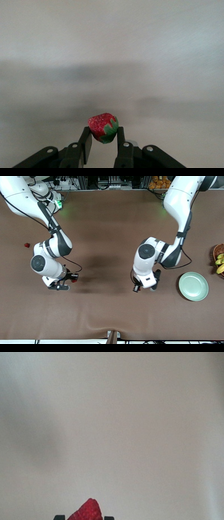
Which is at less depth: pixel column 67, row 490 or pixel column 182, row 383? Pixel column 67, row 490.
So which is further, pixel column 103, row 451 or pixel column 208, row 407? Pixel column 208, row 407.
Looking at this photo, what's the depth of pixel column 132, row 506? About 11.6 inches.
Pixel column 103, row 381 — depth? About 11.6 inches.
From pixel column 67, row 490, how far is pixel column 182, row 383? About 8.7 inches.
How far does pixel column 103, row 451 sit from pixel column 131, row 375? About 4.3 inches.
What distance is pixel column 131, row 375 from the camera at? About 12.0 inches.
